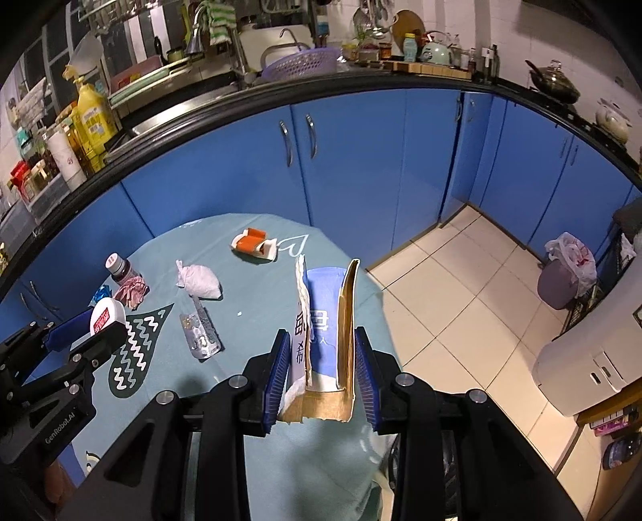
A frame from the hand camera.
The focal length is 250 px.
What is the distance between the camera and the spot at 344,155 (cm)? Looks like 59.4 centimeters.
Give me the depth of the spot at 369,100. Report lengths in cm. About 51.0 centimeters.
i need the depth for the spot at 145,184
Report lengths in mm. Its depth is about 359 millimeters.
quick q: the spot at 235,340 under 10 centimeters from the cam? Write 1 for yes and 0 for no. 0
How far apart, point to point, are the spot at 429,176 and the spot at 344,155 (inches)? About 18.9 inches apart.
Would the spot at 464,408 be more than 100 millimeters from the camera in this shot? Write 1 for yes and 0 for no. 0
